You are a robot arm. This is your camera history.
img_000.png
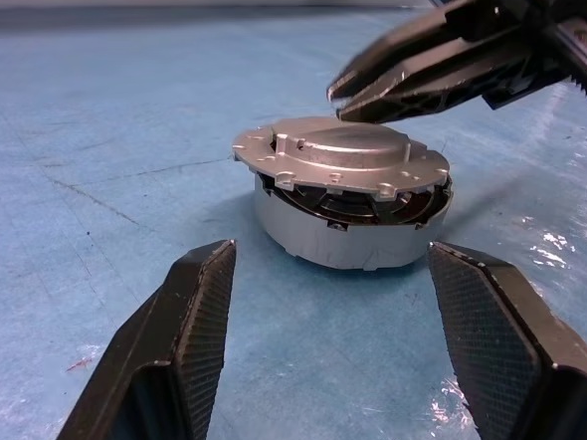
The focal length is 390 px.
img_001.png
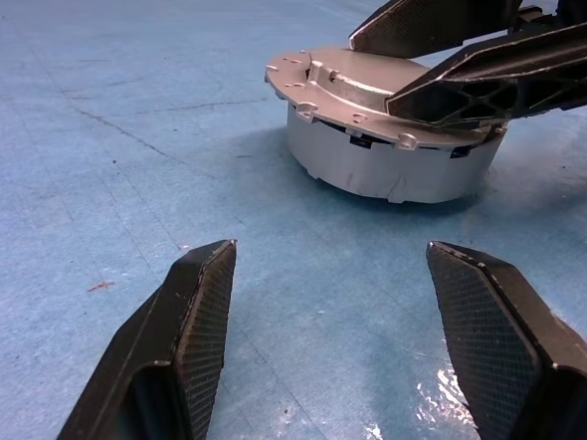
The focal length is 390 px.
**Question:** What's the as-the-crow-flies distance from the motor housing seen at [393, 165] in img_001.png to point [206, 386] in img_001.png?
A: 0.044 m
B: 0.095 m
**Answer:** B

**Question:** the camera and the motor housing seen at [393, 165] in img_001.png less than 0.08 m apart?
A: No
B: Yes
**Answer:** A

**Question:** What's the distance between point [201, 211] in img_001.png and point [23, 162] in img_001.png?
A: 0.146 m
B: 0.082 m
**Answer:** B

